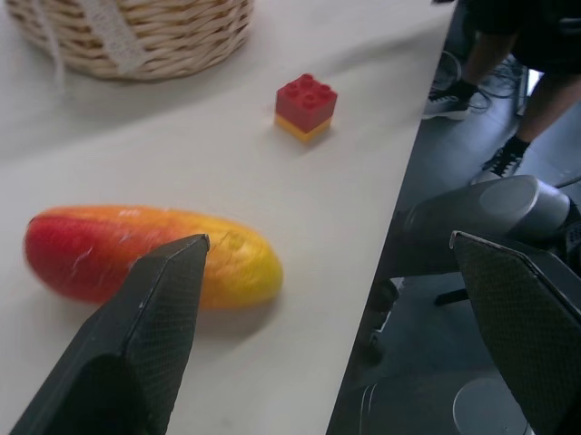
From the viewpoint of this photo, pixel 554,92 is 997 mm away.
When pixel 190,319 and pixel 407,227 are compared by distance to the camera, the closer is pixel 190,319.
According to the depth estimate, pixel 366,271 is 206 mm from the camera.
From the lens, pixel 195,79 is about 286 mm away.
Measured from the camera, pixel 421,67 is 326 mm away.
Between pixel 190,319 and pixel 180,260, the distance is 15 mm.
